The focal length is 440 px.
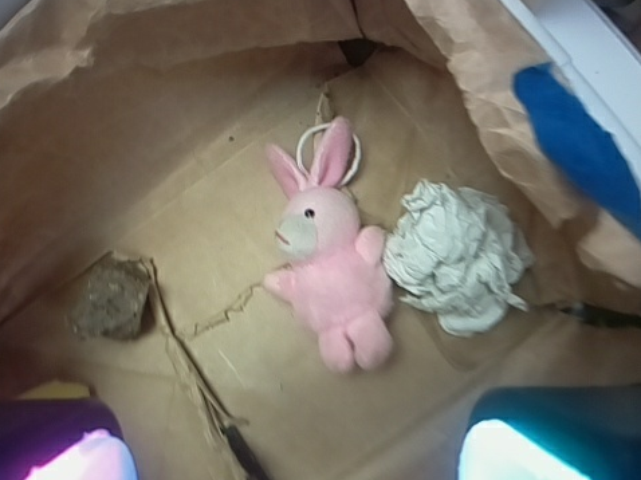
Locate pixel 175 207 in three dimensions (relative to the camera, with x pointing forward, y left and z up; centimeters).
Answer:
(22.0, 7.3, 1.7)

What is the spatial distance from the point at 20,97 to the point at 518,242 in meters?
0.204

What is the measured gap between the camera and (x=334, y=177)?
20.4 centimetres

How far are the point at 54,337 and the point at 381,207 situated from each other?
175 millimetres

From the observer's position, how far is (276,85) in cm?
22.7

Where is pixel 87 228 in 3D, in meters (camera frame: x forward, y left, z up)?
(0.214, 0.117, 0.006)

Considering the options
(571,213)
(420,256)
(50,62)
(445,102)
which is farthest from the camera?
(445,102)

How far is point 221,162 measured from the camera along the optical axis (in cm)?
22.4

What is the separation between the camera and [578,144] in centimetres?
11.4

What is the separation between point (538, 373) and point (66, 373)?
22.3cm

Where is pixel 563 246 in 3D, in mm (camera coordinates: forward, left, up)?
(199, -107, -2)

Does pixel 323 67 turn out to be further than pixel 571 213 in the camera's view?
Yes

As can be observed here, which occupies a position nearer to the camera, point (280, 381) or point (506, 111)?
point (506, 111)

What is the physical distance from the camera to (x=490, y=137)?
124 mm

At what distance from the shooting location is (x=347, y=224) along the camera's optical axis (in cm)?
18.7

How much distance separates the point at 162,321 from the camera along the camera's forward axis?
0.677 ft

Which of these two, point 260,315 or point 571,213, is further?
point 260,315

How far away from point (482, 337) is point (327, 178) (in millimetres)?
101

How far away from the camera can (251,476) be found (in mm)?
193

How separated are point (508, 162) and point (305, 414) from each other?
14.0 cm

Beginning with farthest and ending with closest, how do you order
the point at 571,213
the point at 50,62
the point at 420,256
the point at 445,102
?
1. the point at 445,102
2. the point at 420,256
3. the point at 50,62
4. the point at 571,213

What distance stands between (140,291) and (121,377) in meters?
0.047

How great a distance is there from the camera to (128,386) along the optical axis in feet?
0.665
